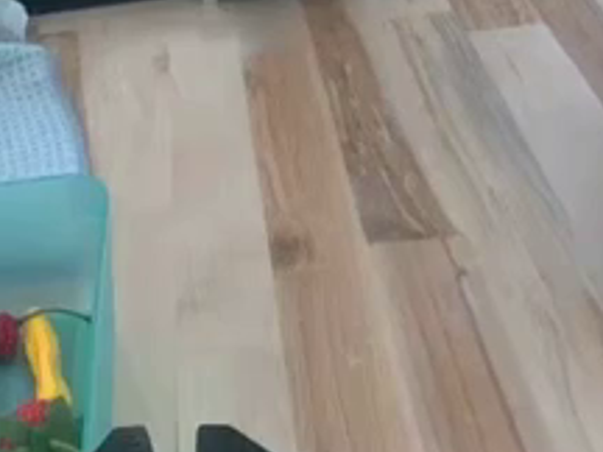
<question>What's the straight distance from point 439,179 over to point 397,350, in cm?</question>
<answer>Roughly 12 centimeters in a straight line.</answer>
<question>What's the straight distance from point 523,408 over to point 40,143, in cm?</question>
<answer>Roughly 28 centimeters in a straight line.</answer>
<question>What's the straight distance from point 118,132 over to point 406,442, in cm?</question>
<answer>Roughly 26 centimeters in a straight line.</answer>
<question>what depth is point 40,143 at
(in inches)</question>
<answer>Close to 19 inches.</answer>
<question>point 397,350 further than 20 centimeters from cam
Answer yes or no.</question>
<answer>Yes</answer>
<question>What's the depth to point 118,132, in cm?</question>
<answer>Roughly 51 centimeters from the viewpoint.</answer>
